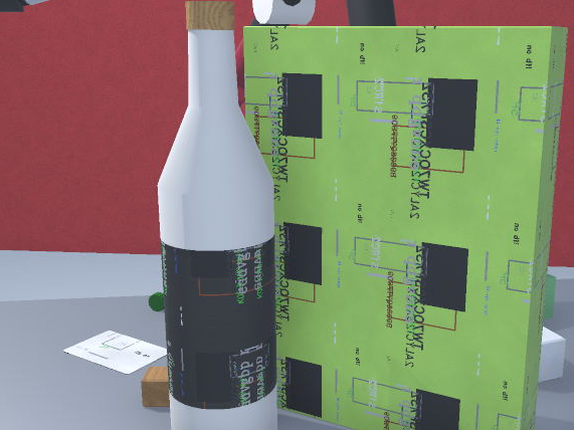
sensor-to-pixel (527, 88) distance: 0.393 meters.
viewer distance to the box @ (410, 222): 0.450 meters.
lens-to-cube @ (156, 387) distance: 0.545 meters.
range to pixel (363, 168): 0.459 meters.
Euclidean distance pixel (341, 416) to pixel (124, 397): 0.178 meters.
